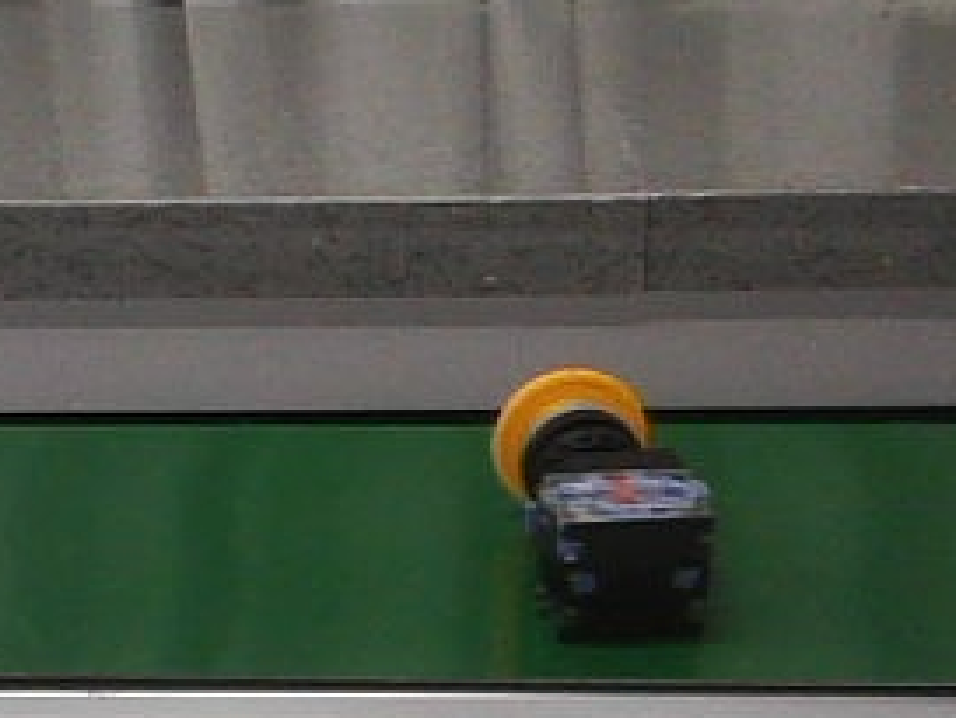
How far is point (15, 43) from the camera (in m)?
1.272
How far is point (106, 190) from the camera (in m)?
0.653
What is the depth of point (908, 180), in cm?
63.8
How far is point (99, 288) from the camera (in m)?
0.672
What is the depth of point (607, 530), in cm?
36.1
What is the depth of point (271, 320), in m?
0.687
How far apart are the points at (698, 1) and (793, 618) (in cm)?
97.0
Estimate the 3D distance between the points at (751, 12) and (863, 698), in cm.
101.6
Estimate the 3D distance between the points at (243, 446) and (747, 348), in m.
0.277
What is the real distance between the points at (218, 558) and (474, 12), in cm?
90.1
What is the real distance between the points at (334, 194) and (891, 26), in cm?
72.2
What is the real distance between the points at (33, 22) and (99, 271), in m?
0.707
